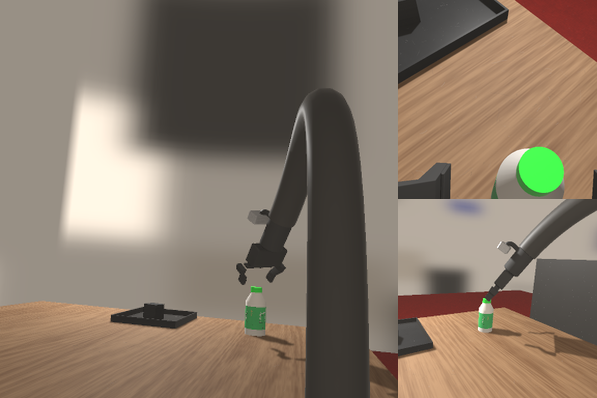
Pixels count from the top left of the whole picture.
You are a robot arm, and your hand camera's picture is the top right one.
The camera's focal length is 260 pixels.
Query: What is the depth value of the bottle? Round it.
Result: approximately 16 centimeters
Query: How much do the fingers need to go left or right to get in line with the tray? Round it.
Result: left by 13 centimeters
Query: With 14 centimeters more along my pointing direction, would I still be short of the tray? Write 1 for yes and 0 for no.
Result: 1
